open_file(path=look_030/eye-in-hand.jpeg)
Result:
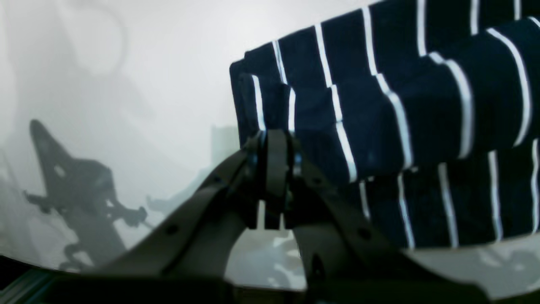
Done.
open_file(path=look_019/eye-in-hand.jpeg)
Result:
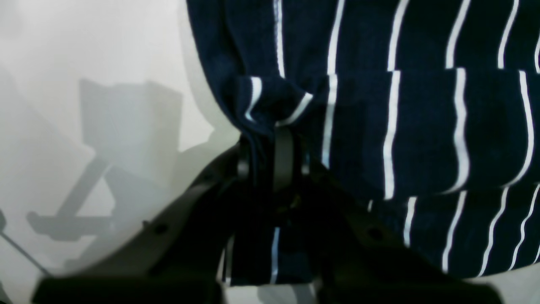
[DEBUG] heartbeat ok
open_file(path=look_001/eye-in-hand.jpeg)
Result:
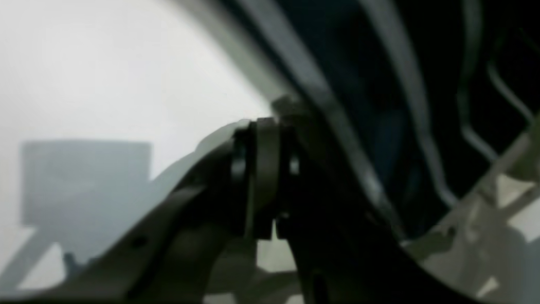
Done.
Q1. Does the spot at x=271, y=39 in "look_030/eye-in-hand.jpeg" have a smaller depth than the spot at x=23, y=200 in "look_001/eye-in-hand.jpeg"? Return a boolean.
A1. false

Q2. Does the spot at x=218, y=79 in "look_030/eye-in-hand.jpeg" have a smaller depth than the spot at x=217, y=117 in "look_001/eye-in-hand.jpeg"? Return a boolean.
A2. false

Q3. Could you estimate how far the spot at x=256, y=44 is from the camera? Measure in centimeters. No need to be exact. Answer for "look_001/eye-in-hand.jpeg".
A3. approximately 12 cm

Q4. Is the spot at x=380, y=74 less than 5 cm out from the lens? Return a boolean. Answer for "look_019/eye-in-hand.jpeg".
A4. false

